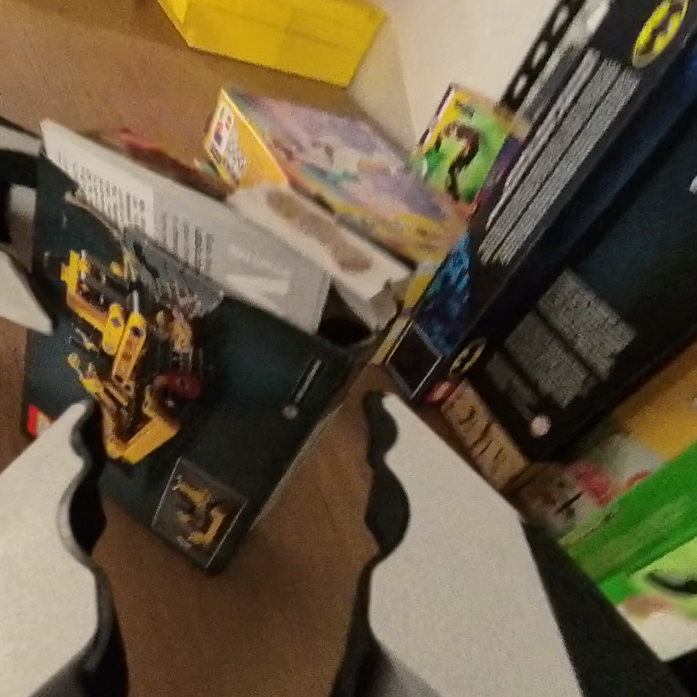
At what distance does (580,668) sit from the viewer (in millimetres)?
69

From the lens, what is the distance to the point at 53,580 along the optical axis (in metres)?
0.069

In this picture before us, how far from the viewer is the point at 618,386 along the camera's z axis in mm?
327

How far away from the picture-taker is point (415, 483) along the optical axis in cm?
10.1

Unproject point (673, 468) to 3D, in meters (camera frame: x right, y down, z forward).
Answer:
(0.120, 0.051, 0.237)

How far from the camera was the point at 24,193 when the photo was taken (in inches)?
9.88

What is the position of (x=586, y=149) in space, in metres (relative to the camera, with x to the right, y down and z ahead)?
(0.109, -0.089, 0.323)

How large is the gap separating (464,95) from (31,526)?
500 mm

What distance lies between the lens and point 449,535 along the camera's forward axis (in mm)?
89

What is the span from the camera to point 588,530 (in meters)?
0.257

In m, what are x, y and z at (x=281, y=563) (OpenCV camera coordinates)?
(-0.035, 0.110, 0.261)

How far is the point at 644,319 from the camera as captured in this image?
32.1 cm

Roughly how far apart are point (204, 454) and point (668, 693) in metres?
0.157

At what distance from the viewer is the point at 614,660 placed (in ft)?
0.233
